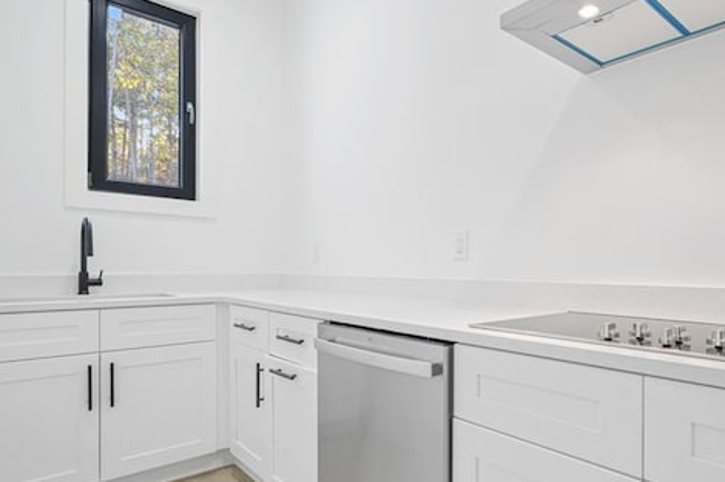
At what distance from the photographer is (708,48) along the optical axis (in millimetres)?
1192

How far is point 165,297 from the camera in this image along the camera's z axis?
2.25 m

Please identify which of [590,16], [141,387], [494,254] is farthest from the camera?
[141,387]

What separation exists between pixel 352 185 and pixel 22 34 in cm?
162

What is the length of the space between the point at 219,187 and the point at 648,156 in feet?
7.58

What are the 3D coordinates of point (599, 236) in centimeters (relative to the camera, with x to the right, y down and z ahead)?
(73, -1, 141)

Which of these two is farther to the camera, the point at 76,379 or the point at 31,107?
the point at 31,107

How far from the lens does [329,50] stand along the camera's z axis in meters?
2.74

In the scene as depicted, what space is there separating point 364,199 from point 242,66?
1.30 m

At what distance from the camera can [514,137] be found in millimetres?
1682

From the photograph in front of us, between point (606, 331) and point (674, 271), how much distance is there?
1.60 feet

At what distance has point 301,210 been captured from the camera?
9.62ft

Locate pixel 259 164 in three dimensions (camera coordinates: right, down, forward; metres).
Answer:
(-0.62, -0.47, 3.09)

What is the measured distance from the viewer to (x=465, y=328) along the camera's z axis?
1.13 meters

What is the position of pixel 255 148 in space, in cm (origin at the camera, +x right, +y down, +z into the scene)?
(-64, -56, 308)

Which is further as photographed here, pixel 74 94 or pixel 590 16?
pixel 74 94

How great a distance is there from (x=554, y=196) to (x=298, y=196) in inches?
69.2

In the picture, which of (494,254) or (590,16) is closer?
(590,16)

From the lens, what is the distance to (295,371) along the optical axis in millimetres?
1725

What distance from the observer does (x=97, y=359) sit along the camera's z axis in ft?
6.78

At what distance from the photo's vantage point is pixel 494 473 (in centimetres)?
101

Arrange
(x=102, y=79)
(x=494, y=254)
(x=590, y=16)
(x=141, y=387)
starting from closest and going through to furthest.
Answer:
(x=590, y=16) → (x=494, y=254) → (x=141, y=387) → (x=102, y=79)

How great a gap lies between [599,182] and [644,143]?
0.16 metres
